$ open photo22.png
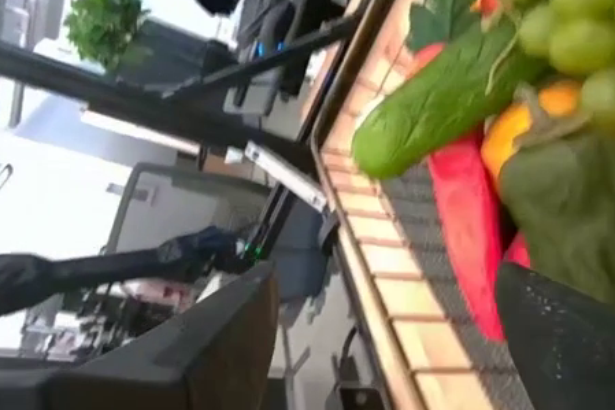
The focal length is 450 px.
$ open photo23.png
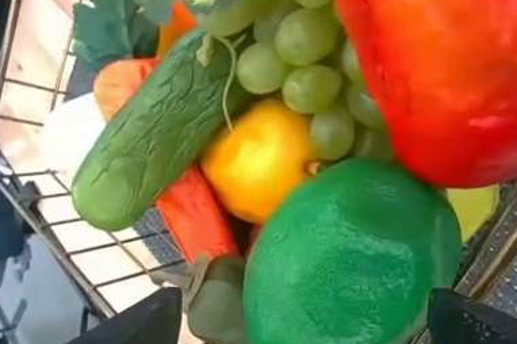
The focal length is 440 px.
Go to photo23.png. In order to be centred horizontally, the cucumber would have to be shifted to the right.
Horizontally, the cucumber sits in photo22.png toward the right.
